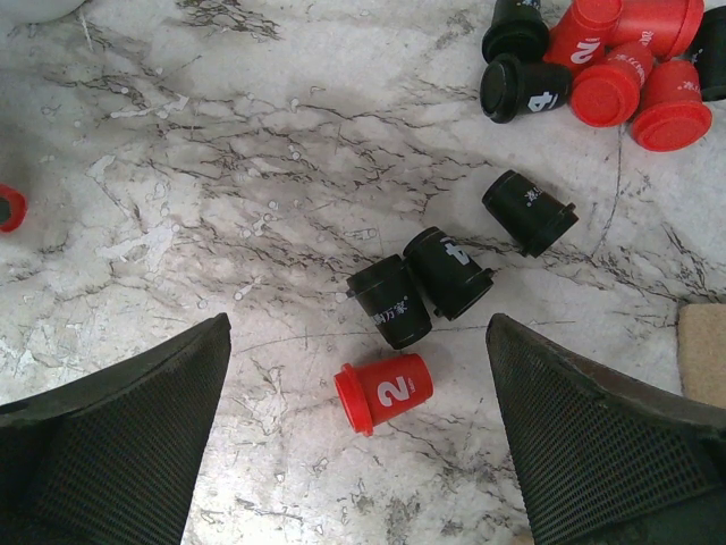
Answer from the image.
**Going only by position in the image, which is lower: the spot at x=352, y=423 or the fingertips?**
the spot at x=352, y=423

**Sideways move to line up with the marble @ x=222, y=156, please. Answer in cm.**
7.8 cm to the left

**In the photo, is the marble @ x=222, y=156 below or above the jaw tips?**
above

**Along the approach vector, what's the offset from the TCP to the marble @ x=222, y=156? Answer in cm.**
13.9 cm

